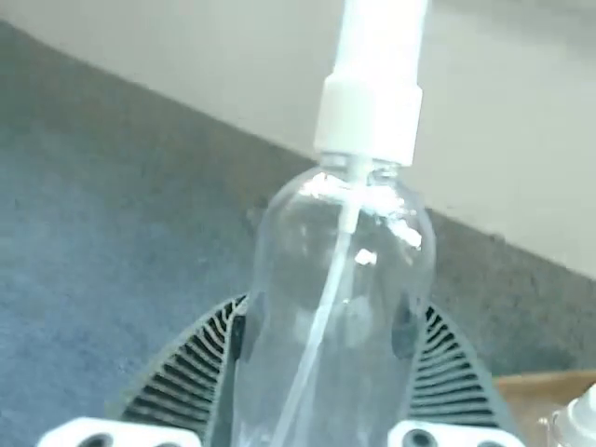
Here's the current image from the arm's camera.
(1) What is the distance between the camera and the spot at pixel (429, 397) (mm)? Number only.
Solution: 109
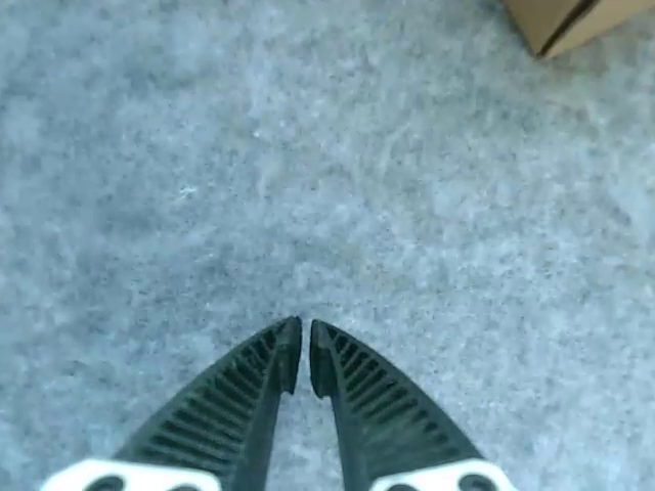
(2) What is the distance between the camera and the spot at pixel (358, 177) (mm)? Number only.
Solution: 144
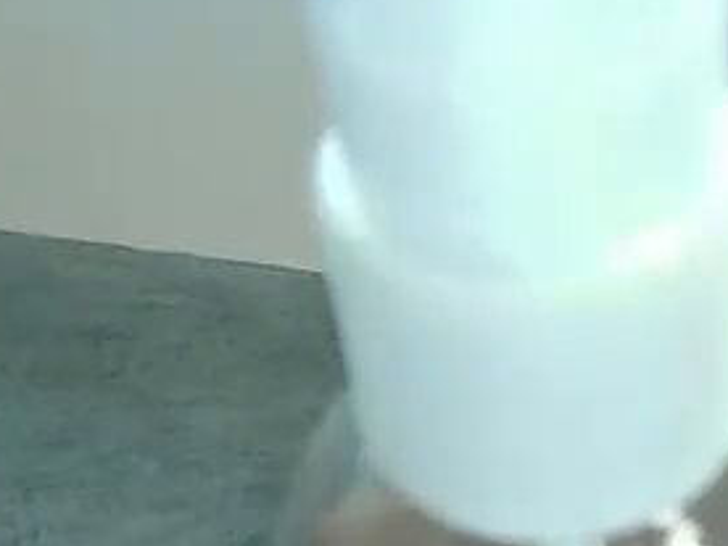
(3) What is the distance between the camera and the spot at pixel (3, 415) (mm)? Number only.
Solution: 381
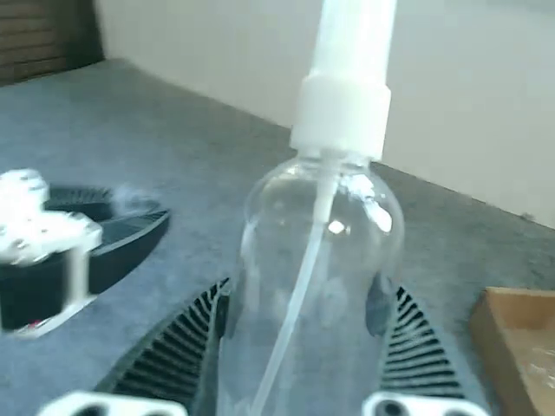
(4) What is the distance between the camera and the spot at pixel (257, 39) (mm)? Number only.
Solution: 530
